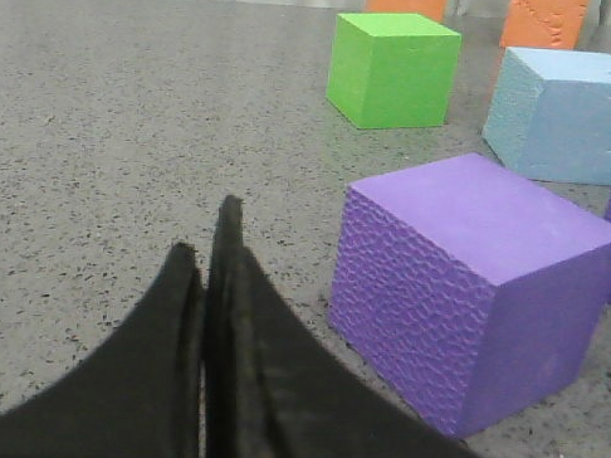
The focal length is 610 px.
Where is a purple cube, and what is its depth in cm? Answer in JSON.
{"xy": [474, 278], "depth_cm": 16.4}
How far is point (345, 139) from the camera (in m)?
0.385
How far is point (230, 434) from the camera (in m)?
0.078
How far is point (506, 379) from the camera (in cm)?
18.2
